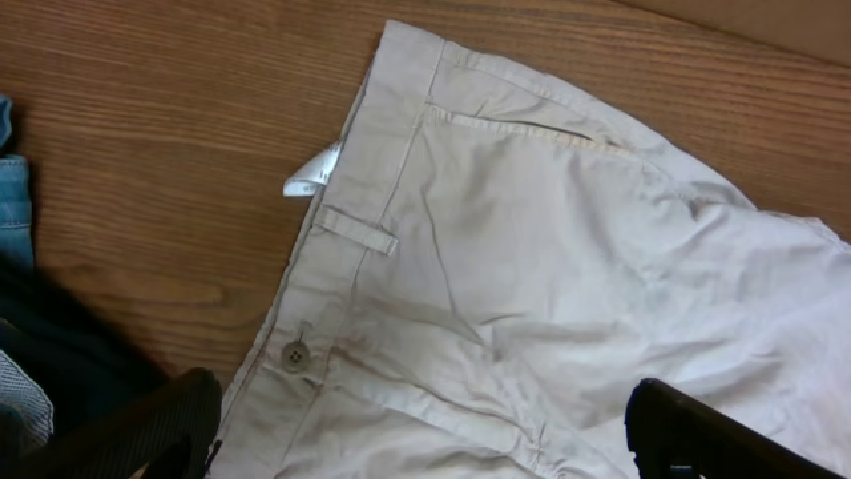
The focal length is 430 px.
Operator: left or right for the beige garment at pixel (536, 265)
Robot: right
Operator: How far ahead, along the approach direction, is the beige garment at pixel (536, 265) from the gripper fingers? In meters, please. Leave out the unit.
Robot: 0.196
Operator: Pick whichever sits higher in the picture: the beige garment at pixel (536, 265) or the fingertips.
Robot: the beige garment at pixel (536, 265)
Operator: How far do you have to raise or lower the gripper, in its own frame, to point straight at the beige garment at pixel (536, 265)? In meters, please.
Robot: 0.078 down
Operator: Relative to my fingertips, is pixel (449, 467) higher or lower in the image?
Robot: lower
